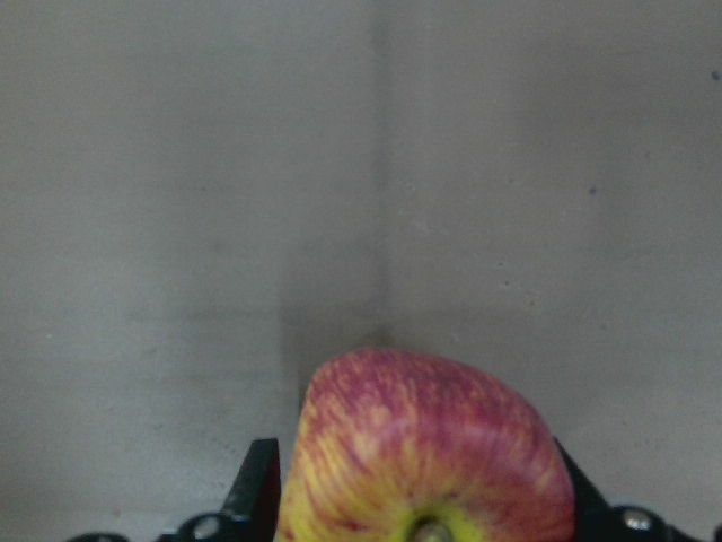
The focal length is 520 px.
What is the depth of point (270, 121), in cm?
15.6
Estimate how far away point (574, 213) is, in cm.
15.4
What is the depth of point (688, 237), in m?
0.153
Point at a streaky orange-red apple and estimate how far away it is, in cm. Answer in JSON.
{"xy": [429, 452], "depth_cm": 9.7}
